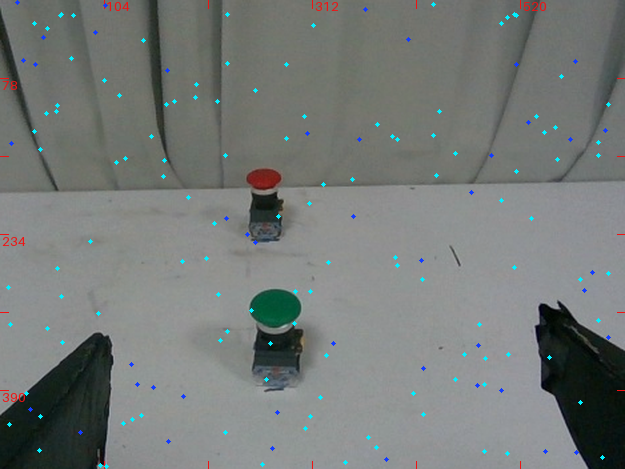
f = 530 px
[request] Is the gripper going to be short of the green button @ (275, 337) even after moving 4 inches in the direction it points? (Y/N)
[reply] Y.
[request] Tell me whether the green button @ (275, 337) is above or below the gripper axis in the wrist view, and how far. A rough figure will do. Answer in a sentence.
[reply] Viewed through the wrist-mounted camera, the green button @ (275, 337) is displaced vertically from the gripper's boresight by 8 inches down.
